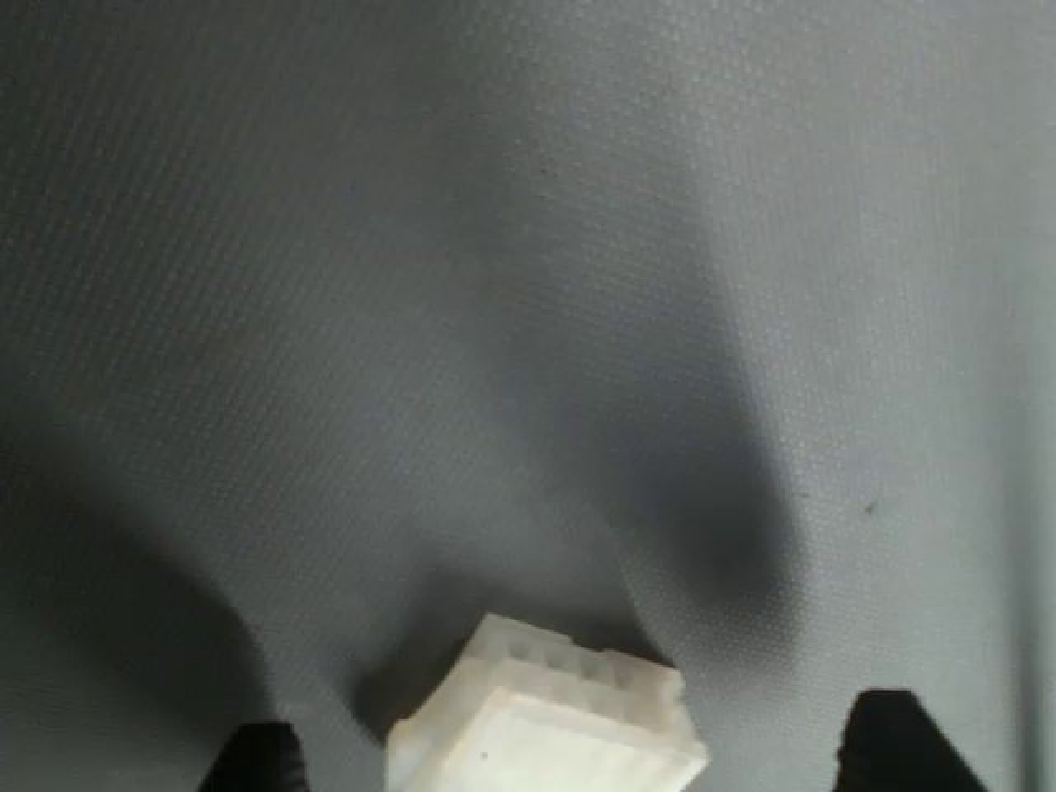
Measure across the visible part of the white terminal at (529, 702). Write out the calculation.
Actual size ≈ 2.7 cm
Edges: (424, 702), (682, 702)
Size in pixels = 682 − 424 = 258 px
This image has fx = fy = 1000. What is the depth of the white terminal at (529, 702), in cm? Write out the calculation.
Depth = focal length × actual size ÷ size in pixels = 1000 × 2.7 ÷ 258 = 10.5 cm
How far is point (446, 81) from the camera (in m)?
0.075
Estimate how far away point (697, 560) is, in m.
0.105
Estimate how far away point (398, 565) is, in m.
0.099
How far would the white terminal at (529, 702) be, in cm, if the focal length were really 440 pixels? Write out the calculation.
Depth = focal length × actual size ÷ size in pixels = 440 × 2.7 ÷ 258 = 4.6 cm
